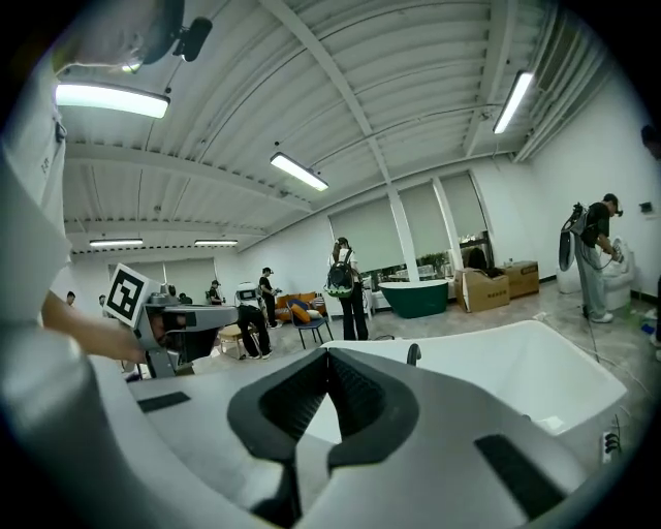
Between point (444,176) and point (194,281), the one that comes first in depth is point (444,176).
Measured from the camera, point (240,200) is 2.6 m away.
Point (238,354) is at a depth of 2.2 m.
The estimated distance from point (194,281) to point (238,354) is 3.2 m.
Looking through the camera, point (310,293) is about 3.8 m away.
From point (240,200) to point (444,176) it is 4.0 m.
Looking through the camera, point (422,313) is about 2.3 m away.
